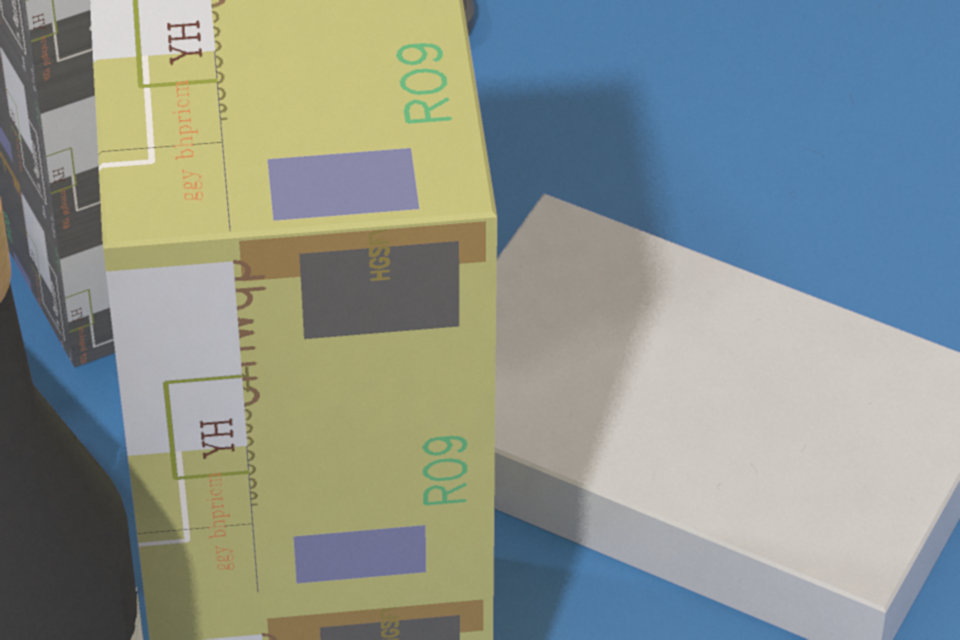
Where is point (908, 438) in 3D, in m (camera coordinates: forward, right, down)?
(0.816, 0.104, 0.029)

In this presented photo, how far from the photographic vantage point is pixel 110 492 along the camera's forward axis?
2.129 ft

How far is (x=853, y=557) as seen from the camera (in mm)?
792

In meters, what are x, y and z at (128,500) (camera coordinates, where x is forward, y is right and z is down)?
(0.833, -0.087, 0.045)

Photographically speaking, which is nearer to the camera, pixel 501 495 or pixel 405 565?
pixel 405 565

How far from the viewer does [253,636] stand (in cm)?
72.1

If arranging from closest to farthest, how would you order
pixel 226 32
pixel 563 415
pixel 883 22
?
1. pixel 226 32
2. pixel 563 415
3. pixel 883 22

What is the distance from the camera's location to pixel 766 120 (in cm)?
92.1

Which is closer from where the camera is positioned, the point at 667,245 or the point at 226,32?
the point at 226,32

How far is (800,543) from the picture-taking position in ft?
2.61

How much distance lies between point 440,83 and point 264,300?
55 millimetres

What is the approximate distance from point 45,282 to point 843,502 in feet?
0.69

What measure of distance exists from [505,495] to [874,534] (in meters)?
0.09

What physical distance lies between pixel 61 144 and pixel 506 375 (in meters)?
0.12

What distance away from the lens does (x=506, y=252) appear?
856mm

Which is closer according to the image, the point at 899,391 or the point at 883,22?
the point at 899,391

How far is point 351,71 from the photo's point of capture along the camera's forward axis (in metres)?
0.66

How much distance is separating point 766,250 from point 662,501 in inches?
4.35

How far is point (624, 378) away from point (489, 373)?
16.7 cm

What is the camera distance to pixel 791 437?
81.6cm

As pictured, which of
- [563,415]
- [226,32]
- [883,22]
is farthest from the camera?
[883,22]

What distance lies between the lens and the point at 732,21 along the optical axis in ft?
3.11

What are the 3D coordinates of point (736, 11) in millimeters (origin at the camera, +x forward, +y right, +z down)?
(950, 72, -87)
